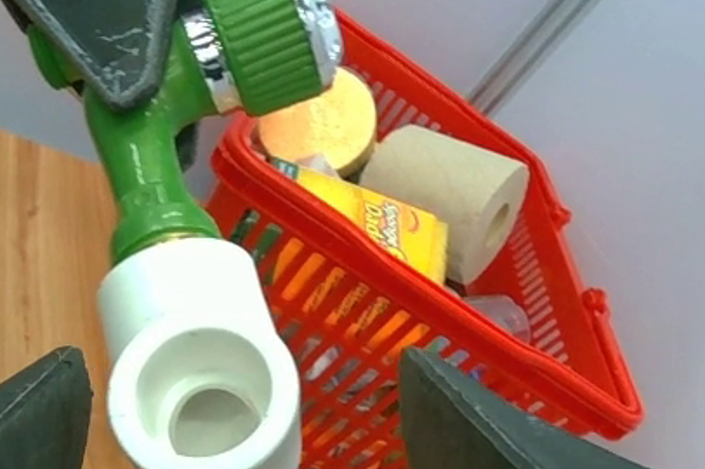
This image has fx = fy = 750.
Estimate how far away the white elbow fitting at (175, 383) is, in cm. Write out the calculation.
Physical size ~ 3.4 cm
Edge pixels: (108, 389), (296, 373)
Apparent size = sqrt((296 - 108)**2 + (389 - 373)**2) = 189 px
Distance from the camera = focal length * physical size / apparent size = 750 * 3.4 / 189 = 13.5 cm
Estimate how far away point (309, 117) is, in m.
0.68
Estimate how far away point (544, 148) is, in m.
0.82
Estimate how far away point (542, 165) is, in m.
0.79
